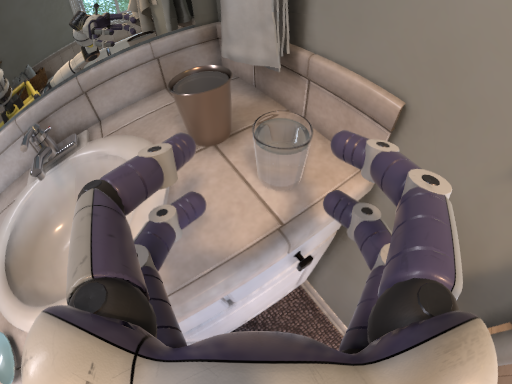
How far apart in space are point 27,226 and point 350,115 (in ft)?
2.386

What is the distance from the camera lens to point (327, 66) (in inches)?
12.20

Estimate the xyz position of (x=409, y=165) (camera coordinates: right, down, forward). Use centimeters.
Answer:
(9.1, -1.6, 11.5)

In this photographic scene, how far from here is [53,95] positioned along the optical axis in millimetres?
362

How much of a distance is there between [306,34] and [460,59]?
0.822 ft

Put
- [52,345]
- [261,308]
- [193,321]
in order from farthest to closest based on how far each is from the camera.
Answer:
[261,308] → [193,321] → [52,345]

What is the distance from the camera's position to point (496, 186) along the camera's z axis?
169 mm

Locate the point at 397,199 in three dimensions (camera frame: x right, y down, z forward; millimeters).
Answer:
(82, 4, 116)

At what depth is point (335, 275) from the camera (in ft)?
2.259

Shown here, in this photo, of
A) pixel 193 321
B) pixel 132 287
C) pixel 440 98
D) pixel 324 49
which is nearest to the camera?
pixel 132 287

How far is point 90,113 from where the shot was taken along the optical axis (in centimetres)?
46.3

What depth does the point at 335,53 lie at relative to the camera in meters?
0.297

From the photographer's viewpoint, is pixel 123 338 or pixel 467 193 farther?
pixel 467 193

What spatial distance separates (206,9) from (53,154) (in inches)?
20.63

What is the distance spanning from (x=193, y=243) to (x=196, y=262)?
0.028 metres

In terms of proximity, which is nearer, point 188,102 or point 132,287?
point 132,287

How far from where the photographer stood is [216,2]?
0.459 metres

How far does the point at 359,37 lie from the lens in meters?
0.245

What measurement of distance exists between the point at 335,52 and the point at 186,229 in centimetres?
34.7

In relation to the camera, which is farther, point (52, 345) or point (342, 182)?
point (342, 182)

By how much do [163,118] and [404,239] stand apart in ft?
1.677

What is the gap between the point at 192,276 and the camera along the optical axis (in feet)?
0.889

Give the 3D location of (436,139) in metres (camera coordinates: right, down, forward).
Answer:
(0.233, -0.068, 0.228)
